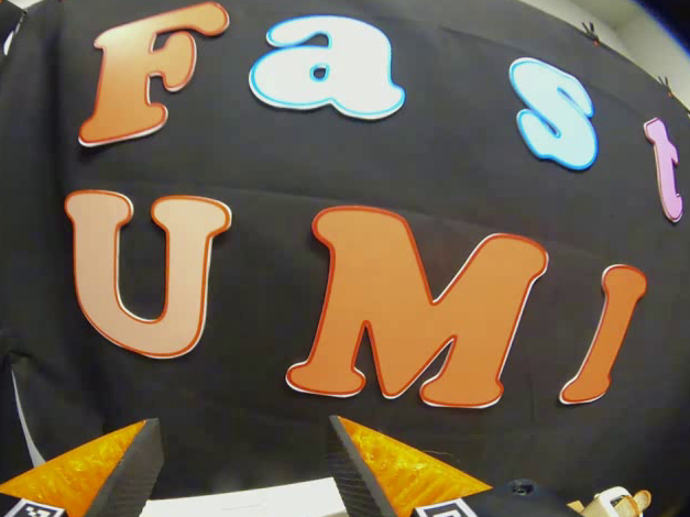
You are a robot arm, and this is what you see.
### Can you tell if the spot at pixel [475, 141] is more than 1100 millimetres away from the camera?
Nope.

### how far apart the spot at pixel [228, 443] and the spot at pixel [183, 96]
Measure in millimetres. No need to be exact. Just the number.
655

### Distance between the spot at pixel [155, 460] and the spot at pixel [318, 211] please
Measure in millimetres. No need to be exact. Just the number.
384

